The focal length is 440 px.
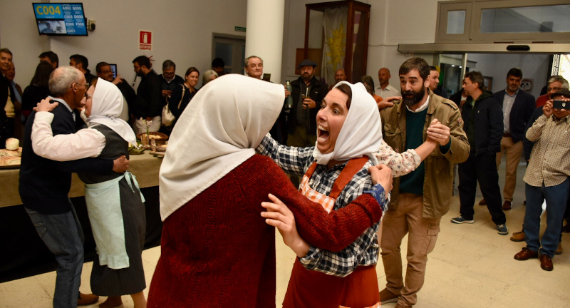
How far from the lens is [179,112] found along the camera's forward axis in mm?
6152

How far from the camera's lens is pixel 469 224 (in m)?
5.59

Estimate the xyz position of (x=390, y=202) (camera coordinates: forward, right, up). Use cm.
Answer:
(308, 74, -33)

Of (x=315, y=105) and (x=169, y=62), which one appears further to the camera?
(x=169, y=62)

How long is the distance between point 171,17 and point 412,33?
15.2ft

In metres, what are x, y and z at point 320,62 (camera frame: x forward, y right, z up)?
(9.27, 0.75, 1.92)

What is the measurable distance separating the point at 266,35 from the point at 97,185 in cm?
433

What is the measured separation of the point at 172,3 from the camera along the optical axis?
835 cm

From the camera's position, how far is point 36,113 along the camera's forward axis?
2586 millimetres

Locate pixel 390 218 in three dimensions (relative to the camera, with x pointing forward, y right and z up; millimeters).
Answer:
(3188, 757, -464)

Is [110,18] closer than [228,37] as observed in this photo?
Yes

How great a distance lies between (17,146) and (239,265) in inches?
126

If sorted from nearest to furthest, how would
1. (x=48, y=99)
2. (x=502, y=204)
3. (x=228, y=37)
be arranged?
(x=48, y=99), (x=502, y=204), (x=228, y=37)

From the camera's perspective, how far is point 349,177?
5.84ft

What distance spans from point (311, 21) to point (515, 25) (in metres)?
3.91

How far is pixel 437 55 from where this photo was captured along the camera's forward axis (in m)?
8.33

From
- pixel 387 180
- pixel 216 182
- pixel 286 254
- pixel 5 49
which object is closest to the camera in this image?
pixel 216 182

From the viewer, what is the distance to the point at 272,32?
260 inches

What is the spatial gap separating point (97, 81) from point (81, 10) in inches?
187

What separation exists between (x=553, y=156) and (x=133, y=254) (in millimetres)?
3842

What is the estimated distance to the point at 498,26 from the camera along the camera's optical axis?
25.2ft

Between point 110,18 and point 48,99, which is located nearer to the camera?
point 48,99

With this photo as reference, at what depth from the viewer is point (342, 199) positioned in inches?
68.5
